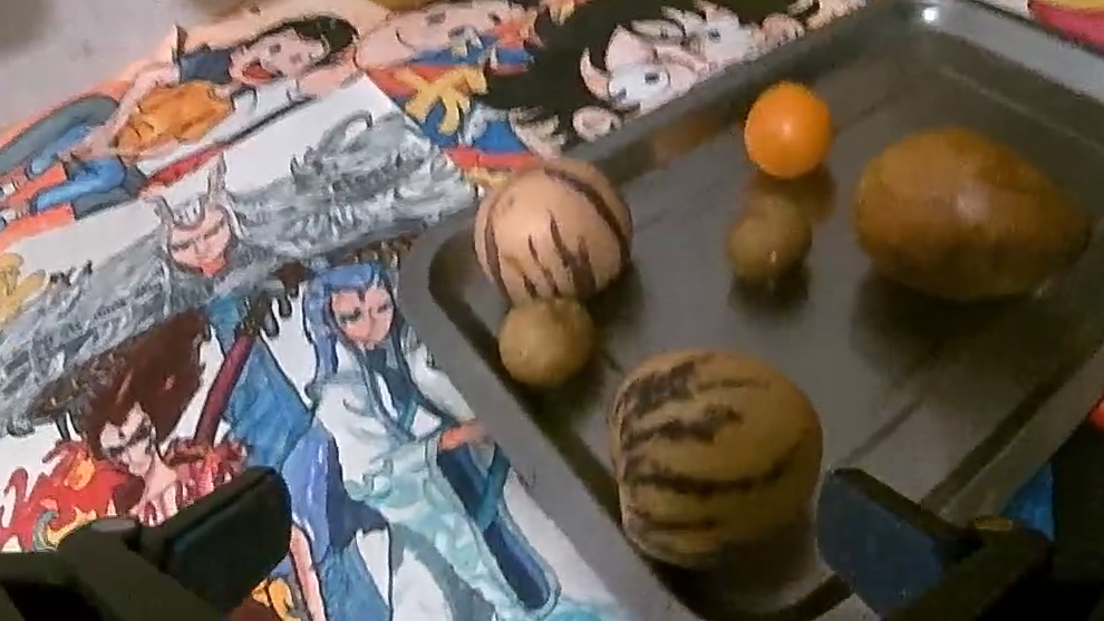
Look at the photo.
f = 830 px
- In the photo, compared with the striped fruit at <716, 445>, is the olive-brown fruit at <958, 219> down or up?
A) down B) up
- B) up
- Is the striped fruit at <716, 445> too wide to grasp if the fingers open to 12 centimeters?
A) No B) Yes
- A) No
- To end up at the olive-brown fruit at <958, 219>, should the striped fruit at <716, 445> be nudged left or right?
A) left B) right
- B) right
